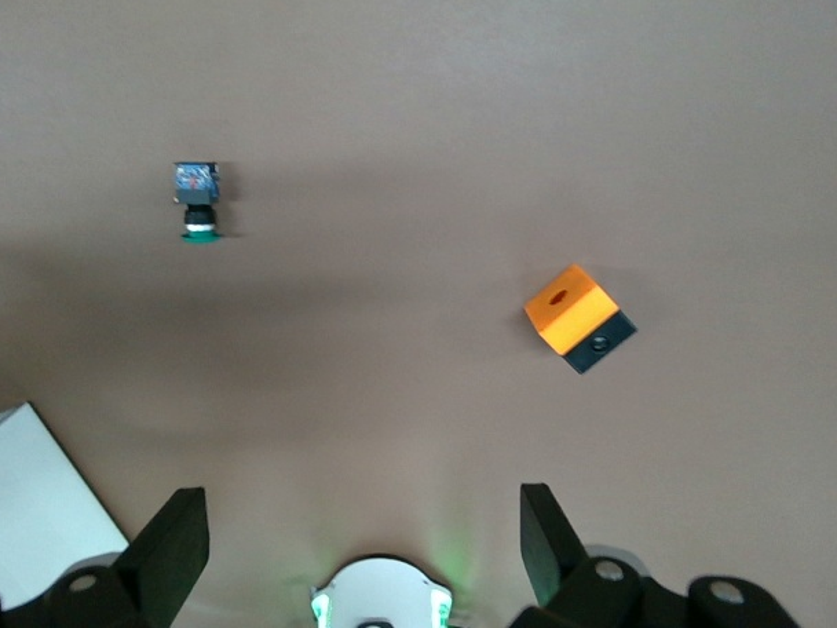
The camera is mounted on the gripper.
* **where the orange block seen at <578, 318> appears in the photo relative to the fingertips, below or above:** above
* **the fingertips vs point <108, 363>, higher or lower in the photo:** lower
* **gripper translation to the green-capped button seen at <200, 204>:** left by 0.183 m; up by 0.111 m; forward by 0.380 m
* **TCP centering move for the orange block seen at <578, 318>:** right by 0.186 m; up by 0.001 m
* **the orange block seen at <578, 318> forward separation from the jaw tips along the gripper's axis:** 0.346 m
